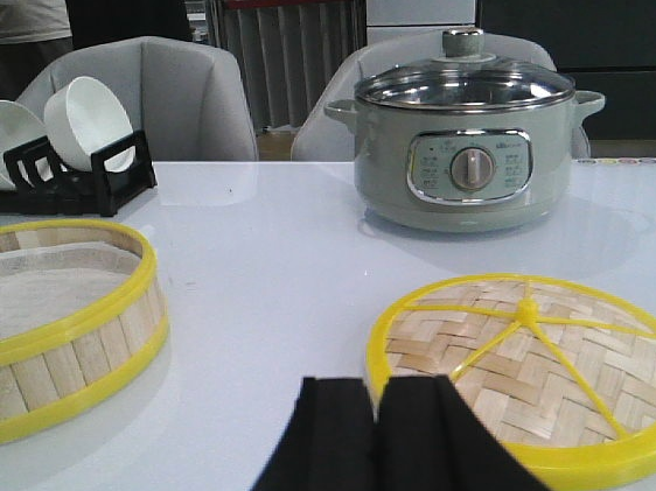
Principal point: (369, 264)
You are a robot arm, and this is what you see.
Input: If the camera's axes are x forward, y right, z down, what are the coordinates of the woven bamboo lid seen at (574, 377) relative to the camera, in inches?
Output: (13.7, 4.9, 2.7)
